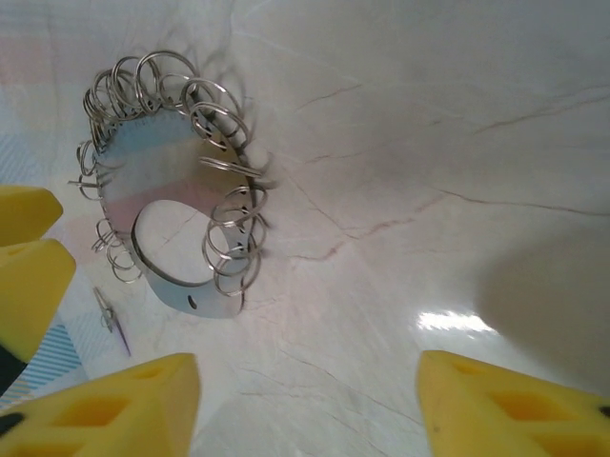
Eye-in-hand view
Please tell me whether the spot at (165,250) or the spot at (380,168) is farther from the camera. The spot at (165,250).
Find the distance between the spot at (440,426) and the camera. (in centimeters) 7.9 centimetres.
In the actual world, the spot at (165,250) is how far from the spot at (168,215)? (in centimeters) 2.9 centimetres.
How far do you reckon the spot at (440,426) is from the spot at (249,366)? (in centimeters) 13.7 centimetres.
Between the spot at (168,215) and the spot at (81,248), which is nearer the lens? The spot at (168,215).
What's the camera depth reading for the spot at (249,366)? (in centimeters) 20.0 centimetres.
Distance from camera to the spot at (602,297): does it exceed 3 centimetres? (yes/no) Yes.
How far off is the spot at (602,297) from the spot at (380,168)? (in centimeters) 5.8 centimetres.
